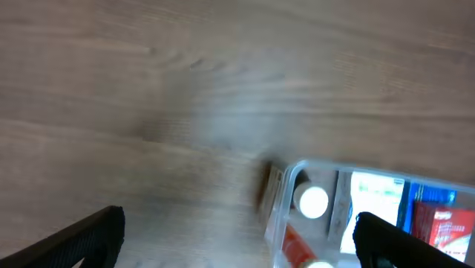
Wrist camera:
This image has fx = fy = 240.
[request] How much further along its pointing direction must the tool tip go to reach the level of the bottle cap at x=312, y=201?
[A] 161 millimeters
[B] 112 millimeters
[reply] B
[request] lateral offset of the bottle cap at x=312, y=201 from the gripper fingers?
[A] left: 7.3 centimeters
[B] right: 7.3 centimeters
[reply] B
